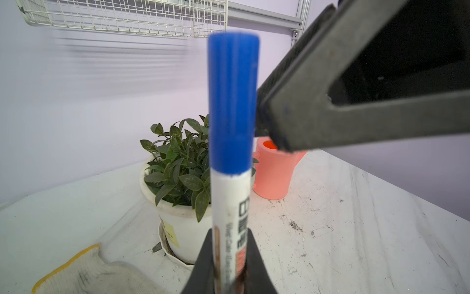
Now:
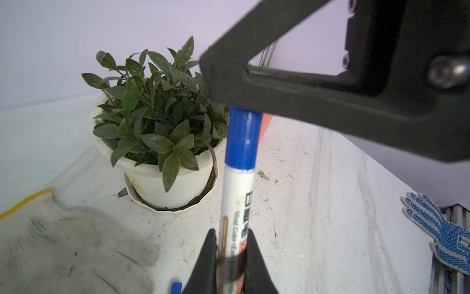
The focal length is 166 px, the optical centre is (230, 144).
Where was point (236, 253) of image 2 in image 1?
moved
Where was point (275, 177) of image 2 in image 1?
[310, 228]
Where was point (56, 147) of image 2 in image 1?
[107, 207]
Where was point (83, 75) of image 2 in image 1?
[140, 141]
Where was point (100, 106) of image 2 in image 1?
[148, 163]
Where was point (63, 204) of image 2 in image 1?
[106, 259]
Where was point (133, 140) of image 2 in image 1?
[172, 183]
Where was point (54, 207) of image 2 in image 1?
[98, 261]
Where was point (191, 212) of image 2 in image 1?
hidden
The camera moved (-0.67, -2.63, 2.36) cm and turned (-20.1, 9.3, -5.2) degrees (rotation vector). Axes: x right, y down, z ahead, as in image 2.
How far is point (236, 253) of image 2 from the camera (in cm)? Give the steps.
In image 1: it moved, so can't triangulate
Depth ~ 6.5 cm
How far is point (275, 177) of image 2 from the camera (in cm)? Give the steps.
In image 1: (310, 228)
Lens distortion: small, but non-square pixels can throw off triangulation
Depth ~ 36.7 cm
